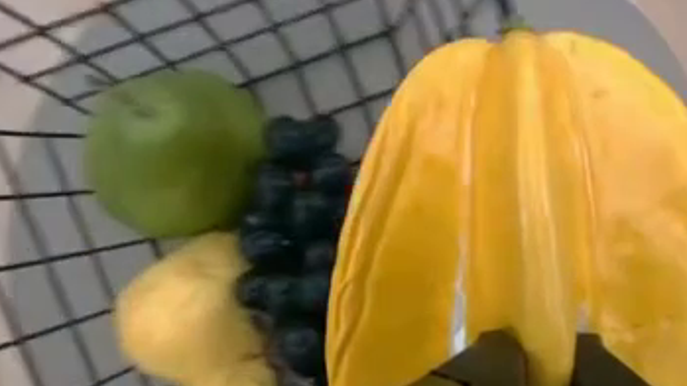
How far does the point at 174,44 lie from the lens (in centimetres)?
35.0

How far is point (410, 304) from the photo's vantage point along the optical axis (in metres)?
0.113

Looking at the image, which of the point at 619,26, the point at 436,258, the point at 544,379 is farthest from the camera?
the point at 619,26

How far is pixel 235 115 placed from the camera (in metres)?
0.290

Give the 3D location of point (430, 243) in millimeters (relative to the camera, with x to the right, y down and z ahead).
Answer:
(15, 9, 110)

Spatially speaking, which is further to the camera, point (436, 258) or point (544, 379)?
point (436, 258)

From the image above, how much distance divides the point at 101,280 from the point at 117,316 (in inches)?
2.94

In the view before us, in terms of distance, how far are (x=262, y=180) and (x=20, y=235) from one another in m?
0.164

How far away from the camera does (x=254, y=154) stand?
11.49 inches

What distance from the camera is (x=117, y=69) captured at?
0.353m

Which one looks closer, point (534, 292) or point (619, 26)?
point (534, 292)

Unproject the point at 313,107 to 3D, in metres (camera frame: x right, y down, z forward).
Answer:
(-0.014, -0.044, 0.342)

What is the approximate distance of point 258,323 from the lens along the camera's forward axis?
0.922ft

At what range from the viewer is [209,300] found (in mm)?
275

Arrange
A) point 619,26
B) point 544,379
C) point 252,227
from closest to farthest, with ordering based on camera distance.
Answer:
point 544,379 < point 252,227 < point 619,26

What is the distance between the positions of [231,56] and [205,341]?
0.149 m

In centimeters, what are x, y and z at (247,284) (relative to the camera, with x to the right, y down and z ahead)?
(-3.8, 3.7, 26.4)

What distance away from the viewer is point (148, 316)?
27.3 centimetres

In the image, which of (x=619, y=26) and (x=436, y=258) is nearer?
(x=436, y=258)

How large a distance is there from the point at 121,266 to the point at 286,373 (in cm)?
11.6

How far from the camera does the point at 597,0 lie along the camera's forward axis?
324 millimetres

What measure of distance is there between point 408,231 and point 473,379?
0.040 m

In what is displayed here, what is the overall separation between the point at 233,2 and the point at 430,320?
10.66 inches
